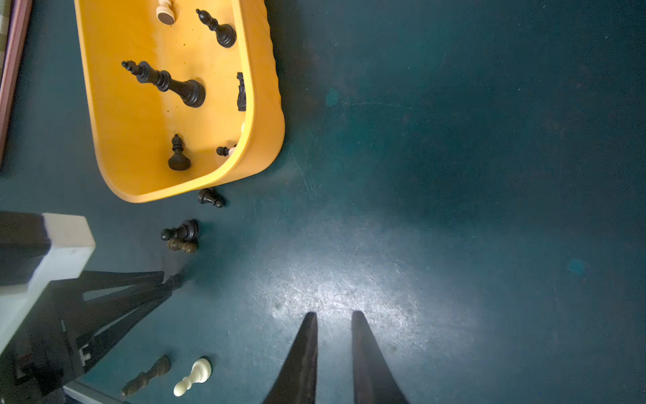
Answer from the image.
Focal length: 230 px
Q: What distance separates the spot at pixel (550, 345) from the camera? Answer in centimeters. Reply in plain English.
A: Relative to the camera, the spot at pixel (550, 345) sits at a depth of 15.8 cm.
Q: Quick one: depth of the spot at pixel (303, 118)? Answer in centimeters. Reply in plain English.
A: The distance between the lens and the spot at pixel (303, 118) is 21.3 cm.
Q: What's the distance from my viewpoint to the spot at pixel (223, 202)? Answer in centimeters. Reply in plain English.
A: In camera coordinates, the spot at pixel (223, 202) has a depth of 24.2 cm.
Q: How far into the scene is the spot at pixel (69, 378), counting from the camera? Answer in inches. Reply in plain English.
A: The range from the camera to the spot at pixel (69, 378) is 6.8 in.
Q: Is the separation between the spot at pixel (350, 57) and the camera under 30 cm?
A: Yes.
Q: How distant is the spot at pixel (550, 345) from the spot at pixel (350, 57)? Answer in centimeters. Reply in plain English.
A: From the spot at pixel (350, 57) to the spot at pixel (550, 345) it is 25.5 cm.
